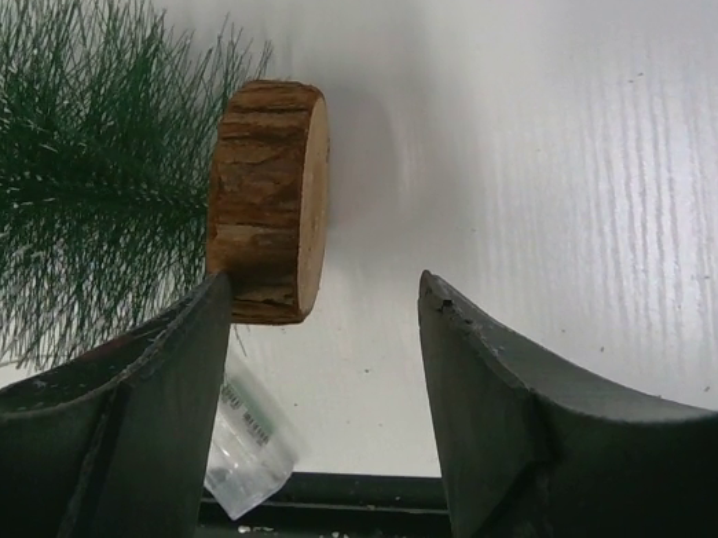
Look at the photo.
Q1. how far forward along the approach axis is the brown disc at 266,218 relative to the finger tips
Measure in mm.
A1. About 11 mm

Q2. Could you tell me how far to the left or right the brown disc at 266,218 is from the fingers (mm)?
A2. Left: 15 mm

